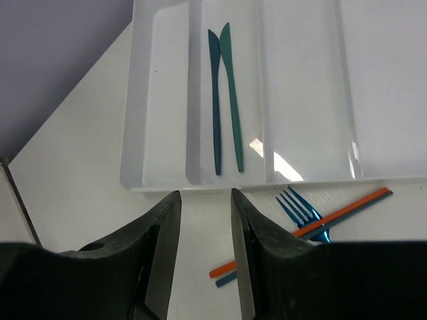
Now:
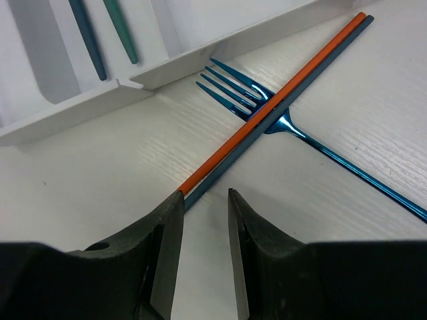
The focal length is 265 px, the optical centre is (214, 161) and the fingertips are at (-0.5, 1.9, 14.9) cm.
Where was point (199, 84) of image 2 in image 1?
[277, 199]
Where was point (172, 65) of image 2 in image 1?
[267, 186]
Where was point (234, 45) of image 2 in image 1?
[305, 186]
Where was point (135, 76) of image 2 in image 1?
[243, 185]
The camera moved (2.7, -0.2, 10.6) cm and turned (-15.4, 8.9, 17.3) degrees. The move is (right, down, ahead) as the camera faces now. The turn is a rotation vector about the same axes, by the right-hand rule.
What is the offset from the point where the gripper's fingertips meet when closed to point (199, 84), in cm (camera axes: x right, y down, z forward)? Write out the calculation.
Same point in image 1: (277, 199)
Lens distortion: small
With the camera's turn undone = (277, 199) rotated by (15.4, -8.9, -17.3) degrees = (233, 114)
Shift in x = 233 - 199 = 34 px
Pixels from centre = 233 - 214 = 19 px
Depth = (focal length * move right - pixels from centre * move ahead) / shift = (265 * 2.7 - 19 * 10.6) / 34 = (715.5 - 201.4) / 34 = 514.1 / 34 = 15.1 cm
Right of the camera = (x - centre x) * depth / focal length = (199 - 214) * 15.1 / 265 = -0.9 cm
Down from the camera = (y - centre y) * depth / focal length = (84 - 161) * 15.1 / 265 = -4.4 cm
From the fingertips = (right, down, depth) - fingertips = (-0.9, -4.4, 15.1) - (-0.5, 1.9, 14.9) = (-0.4, -6.3, 0.2) cm
Between the fingers? no
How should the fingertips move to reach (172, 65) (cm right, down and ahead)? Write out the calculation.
Same point in image 1: (267, 186)
Lens distortion: small
With the camera's turn undone = (267, 186) rotated by (15.4, -8.9, -17.3) degrees = (220, 105)
Shift in x = 220 - 172 = 48 px
Pixels from centre = 220 - 214 = 6 px
Depth = (focal length * move right - pixels from centre * move ahead) / shift = (265 * 2.7 - 6 * 10.6) / 48 = (715.5 - 63.6) / 48 = 651.9 / 48 = 13.6 cm
Right of the camera = (x - centre x) * depth / focal length = (172 - 214) * 13.6 / 265 = -2.2 cm
Down from the camera = (y - centre y) * depth / focal length = (65 - 161) * 13.6 / 265 = -4.9 cm
From the fingertips = (right, down, depth) - fingertips = (-2.2, -4.9, 13.6) - (-0.5, 1.9, 14.9) = (-1.7, -6.8, -1.3) cm
Between the fingers? no
